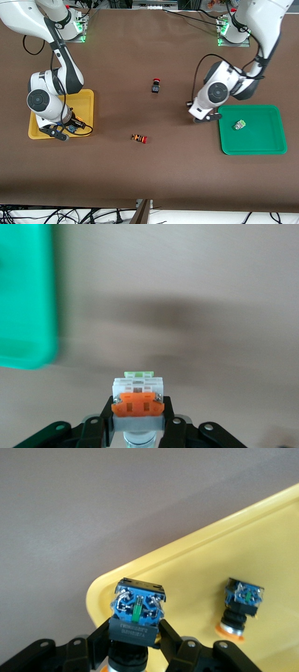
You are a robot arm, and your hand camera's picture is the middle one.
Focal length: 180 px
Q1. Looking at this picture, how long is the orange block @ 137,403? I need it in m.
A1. About 0.036 m

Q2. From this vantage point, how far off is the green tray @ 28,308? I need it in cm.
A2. About 21.2 cm

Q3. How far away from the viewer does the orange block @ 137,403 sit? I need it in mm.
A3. About 124 mm

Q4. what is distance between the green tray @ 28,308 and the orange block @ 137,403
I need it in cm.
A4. About 18.0 cm

